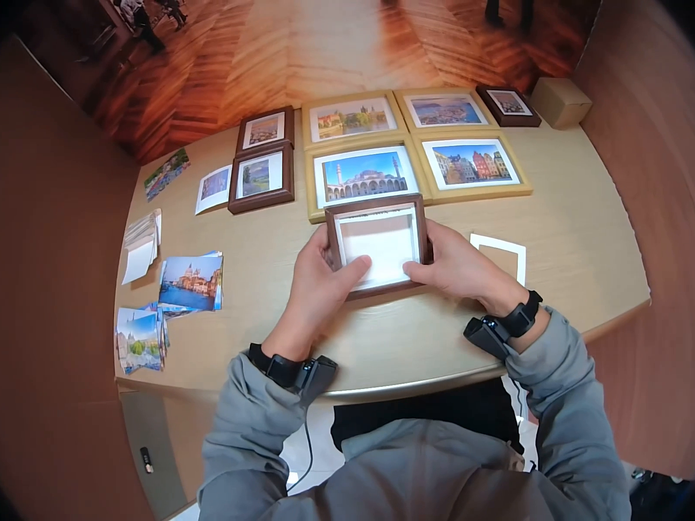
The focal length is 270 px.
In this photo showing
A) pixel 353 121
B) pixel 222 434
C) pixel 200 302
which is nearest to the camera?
pixel 222 434

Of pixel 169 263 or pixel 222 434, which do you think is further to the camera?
pixel 169 263

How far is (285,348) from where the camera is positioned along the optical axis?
29.8cm

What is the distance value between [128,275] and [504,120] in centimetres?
85.3

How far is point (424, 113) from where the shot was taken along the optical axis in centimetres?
46.9

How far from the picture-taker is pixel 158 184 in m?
0.52

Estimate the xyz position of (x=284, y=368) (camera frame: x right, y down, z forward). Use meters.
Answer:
(-0.076, 0.131, 0.301)

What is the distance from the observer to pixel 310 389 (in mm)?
311

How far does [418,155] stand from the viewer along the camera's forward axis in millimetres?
425

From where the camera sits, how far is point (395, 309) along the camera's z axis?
1.209 ft

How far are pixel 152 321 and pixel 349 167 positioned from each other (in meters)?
0.47

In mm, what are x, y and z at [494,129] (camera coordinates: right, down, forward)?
(294, -264, 430)

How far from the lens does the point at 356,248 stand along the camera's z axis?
343 mm

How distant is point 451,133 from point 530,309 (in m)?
0.35

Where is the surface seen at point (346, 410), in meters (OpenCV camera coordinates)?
(-0.002, 0.330, 0.523)

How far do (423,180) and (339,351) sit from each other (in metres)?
0.29

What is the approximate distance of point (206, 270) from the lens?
0.42 m

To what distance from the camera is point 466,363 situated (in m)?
0.33

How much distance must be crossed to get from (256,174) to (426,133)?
1.054ft

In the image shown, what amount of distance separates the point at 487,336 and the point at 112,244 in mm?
768

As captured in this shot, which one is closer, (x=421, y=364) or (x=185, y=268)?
(x=421, y=364)

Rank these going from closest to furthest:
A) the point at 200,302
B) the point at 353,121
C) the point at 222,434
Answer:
the point at 222,434 → the point at 200,302 → the point at 353,121

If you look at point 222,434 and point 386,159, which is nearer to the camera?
point 222,434
